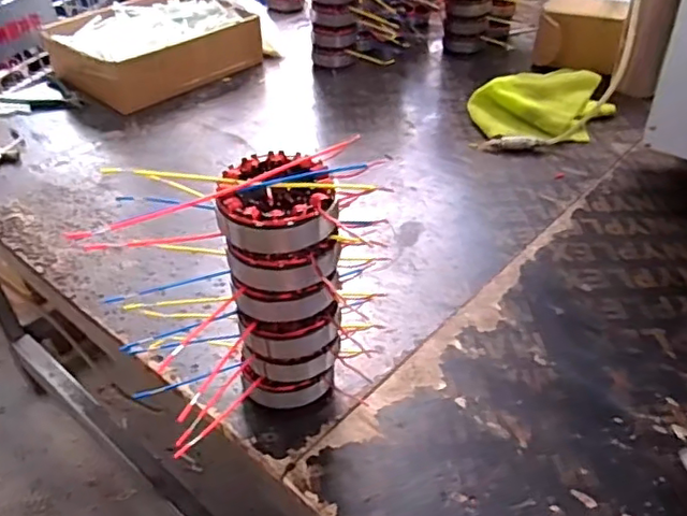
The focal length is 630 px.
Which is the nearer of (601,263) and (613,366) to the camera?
(613,366)

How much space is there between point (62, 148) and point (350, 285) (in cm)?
53.3

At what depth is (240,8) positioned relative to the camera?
3.839 feet

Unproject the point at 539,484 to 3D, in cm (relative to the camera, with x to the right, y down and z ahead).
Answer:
(16.0, 18.4, 51.0)

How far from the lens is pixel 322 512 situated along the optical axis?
1.617 feet

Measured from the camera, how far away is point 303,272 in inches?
18.65

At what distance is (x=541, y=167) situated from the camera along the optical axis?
88.2 centimetres

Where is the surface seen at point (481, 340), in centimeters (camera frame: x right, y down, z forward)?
(13.8, 8.2, 62.8)

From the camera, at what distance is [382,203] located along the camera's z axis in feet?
2.706

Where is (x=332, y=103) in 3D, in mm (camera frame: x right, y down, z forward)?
(-19, -262, 1065)

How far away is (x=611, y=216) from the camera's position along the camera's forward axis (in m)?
0.780

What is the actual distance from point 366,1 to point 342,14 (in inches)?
1.86

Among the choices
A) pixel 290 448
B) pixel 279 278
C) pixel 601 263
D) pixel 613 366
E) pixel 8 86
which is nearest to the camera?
pixel 279 278

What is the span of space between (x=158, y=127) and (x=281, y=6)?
54.5 centimetres

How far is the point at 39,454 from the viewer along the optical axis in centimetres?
119.1

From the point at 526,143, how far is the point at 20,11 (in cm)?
129.6

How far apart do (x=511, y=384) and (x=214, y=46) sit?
32.19 inches

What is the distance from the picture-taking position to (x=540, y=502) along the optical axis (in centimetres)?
49.8

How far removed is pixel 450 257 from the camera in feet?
2.404

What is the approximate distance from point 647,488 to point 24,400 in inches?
47.28

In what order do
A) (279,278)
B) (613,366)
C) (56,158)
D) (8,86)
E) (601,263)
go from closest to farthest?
(279,278)
(613,366)
(601,263)
(56,158)
(8,86)

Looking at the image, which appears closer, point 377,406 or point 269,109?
point 377,406

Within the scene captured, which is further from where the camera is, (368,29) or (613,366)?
(368,29)
